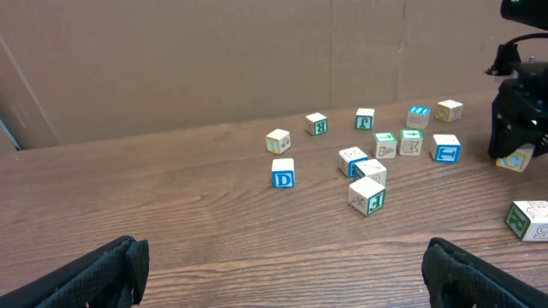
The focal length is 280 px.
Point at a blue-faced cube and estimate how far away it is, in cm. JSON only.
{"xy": [443, 150], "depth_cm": 40.3}
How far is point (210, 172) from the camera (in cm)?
45.3
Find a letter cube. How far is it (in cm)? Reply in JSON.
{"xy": [366, 191], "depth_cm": 32.8}
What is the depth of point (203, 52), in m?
0.57
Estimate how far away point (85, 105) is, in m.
0.62
